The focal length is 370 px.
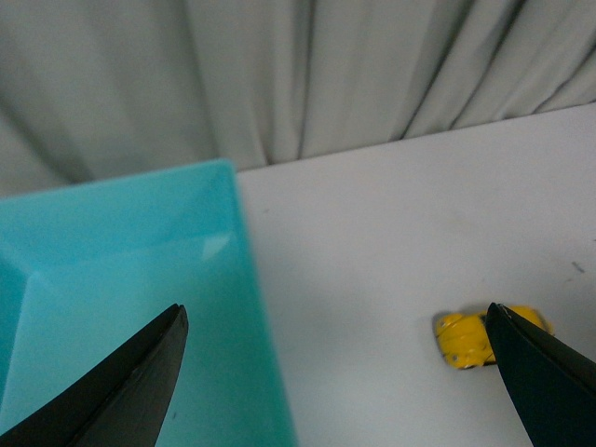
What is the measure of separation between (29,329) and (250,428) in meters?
0.231

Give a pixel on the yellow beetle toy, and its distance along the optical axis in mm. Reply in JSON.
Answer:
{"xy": [466, 338], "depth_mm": 327}

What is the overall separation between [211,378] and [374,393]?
0.473 feet

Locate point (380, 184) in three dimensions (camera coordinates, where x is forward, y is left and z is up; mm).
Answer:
(471, -105, 56)

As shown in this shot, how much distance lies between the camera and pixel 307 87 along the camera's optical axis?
1.299 feet

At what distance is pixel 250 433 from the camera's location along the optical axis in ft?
0.989

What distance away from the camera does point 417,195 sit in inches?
18.23

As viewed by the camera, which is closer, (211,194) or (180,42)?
(180,42)

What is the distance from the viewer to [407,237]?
1.400 feet

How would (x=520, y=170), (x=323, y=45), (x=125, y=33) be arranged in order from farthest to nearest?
(x=520, y=170)
(x=323, y=45)
(x=125, y=33)

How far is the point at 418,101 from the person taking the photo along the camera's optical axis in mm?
470

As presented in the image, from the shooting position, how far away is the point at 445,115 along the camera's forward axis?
0.501 meters

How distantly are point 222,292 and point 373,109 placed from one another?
278 mm

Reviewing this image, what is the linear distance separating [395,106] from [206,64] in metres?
0.236

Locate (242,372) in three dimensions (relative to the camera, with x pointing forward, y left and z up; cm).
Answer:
(32.9, 4.9, -12.8)

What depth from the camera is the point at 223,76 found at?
34.5 centimetres

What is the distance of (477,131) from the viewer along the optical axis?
53.4cm

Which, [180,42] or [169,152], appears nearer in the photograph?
[180,42]
